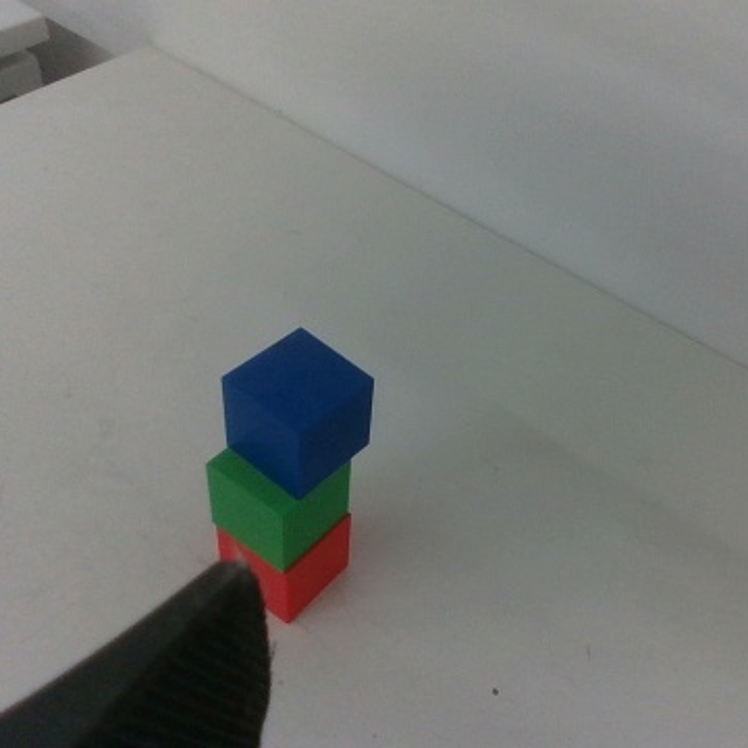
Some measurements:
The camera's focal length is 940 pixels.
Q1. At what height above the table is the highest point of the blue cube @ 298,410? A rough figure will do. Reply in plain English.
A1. The top of the blue cube @ 298,410 is 14 centimeters above the table.

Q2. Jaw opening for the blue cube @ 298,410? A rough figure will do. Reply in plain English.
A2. The blue cube @ 298,410 is approximately 7 centimeters in width.

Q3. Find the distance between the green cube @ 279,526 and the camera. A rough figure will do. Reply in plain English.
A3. The range from the camera to the green cube @ 279,526 is 46 centimeters.

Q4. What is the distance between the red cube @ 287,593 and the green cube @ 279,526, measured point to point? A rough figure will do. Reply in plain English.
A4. Measured in 3D, the distance from the red cube @ 287,593 to the green cube @ 279,526 is 6 centimeters.

